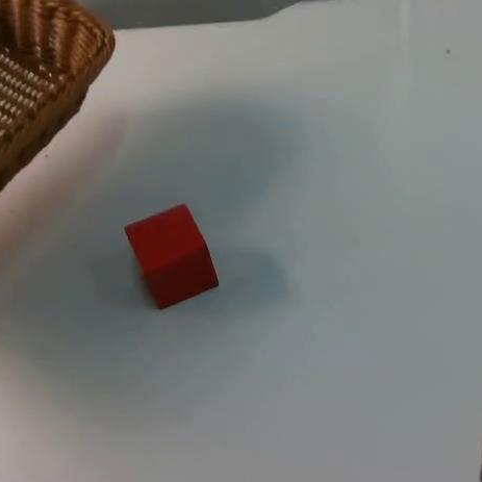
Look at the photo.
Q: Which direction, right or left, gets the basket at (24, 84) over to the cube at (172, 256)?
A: right
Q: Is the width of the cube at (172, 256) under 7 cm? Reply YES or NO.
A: YES.
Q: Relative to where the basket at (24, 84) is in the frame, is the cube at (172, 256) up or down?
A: down
